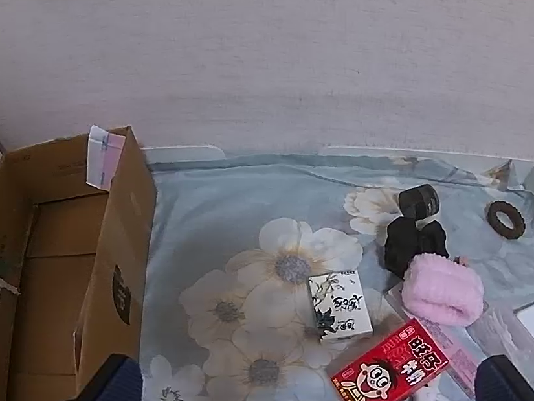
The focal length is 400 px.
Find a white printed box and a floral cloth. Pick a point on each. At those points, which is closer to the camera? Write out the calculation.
White printed box: at (339, 308), depth ~ 33.6 cm
Floral cloth: at (242, 194), depth ~ 41.6 cm
Depths: 33.6 < 41.6
Closer to the camera: white printed box
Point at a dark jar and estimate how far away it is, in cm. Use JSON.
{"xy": [420, 201], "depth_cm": 38.0}
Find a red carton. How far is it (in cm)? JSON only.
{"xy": [391, 373], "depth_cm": 28.8}
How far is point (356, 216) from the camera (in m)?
0.399
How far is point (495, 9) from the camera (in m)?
0.251
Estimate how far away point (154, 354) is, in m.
0.333
